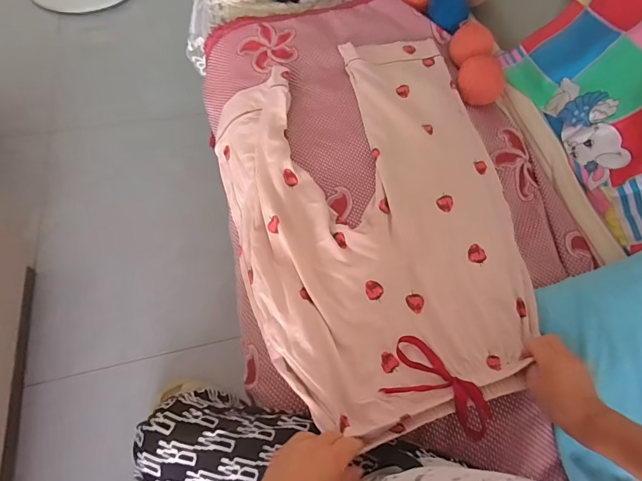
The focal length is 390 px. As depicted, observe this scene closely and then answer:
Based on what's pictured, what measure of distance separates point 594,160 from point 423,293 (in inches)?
16.65

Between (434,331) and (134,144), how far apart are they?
4.893 ft

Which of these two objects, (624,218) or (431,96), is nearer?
(624,218)

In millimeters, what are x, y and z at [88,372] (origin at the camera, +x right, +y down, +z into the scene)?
(-573, 328, 1017)

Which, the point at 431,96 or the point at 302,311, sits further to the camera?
the point at 431,96

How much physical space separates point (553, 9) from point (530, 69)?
278mm

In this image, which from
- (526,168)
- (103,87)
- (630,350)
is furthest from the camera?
(103,87)

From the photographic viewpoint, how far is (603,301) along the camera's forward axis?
512mm

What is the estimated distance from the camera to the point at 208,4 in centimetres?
97.0

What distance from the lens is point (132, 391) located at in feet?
3.398

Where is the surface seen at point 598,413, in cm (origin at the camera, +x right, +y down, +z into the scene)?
(32.5, 20.2, 42.4)

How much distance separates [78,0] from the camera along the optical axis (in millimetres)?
1735

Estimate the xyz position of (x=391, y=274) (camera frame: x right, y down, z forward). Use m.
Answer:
(0.112, 0.053, 0.595)

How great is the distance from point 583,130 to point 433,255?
15.43 inches

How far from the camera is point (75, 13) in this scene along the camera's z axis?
1.764 metres

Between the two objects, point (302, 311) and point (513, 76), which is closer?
point (302, 311)

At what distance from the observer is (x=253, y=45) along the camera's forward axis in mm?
848

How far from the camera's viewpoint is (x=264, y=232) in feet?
2.100

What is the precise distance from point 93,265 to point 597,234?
1229 millimetres

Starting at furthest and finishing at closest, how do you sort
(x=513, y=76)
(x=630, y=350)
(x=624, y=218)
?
(x=513, y=76)
(x=624, y=218)
(x=630, y=350)

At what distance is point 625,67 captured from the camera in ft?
2.050

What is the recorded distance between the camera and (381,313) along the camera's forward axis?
1.869 ft

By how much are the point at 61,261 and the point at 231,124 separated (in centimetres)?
70.7
